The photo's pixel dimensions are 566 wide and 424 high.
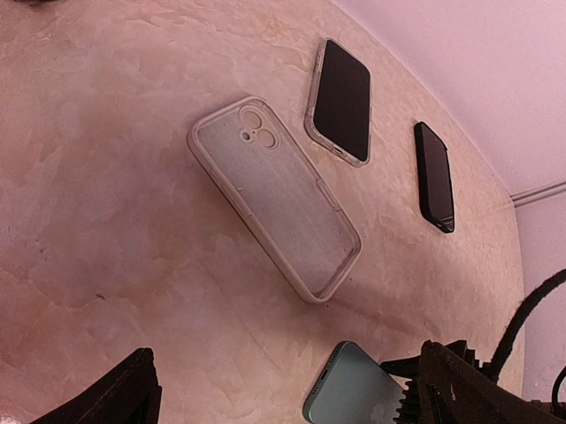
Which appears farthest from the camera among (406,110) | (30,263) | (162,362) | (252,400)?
(406,110)

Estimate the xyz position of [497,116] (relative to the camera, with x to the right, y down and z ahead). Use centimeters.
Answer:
(45.9, -20.7, 54.0)

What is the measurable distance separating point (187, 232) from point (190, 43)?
152mm

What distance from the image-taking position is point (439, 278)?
1.106 feet

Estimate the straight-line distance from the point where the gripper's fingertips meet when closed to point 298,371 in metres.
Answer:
0.117

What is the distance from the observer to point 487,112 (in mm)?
541

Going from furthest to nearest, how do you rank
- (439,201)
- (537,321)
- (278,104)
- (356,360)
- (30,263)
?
(537,321) > (439,201) > (278,104) > (356,360) > (30,263)

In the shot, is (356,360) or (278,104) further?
(278,104)

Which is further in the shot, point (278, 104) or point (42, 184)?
point (278, 104)

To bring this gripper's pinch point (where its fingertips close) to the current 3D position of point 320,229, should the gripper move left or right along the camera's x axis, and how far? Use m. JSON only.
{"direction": "right", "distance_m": 0.027}

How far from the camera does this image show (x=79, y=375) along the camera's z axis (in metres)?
0.119

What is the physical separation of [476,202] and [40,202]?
60.0cm

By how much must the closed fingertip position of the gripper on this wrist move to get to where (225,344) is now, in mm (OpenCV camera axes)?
(-36, 28, 79)

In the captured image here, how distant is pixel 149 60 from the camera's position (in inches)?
7.51

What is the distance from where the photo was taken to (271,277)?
0.204 meters

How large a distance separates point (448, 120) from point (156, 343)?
584 millimetres

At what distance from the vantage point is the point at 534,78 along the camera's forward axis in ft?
1.400

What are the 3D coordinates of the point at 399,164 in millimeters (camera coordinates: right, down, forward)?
(135, -56, 345)

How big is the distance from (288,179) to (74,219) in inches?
5.87

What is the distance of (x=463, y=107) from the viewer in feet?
1.805

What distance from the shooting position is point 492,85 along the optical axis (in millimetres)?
480

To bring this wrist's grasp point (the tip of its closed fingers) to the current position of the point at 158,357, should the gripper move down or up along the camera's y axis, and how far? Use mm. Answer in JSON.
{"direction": "down", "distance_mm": 28}

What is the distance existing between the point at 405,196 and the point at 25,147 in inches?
13.72

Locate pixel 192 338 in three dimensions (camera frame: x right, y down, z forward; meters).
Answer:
(-0.052, 0.071, 0.162)

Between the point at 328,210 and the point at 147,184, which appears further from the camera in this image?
the point at 328,210

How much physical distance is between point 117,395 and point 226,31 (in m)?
0.275

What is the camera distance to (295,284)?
0.208 m
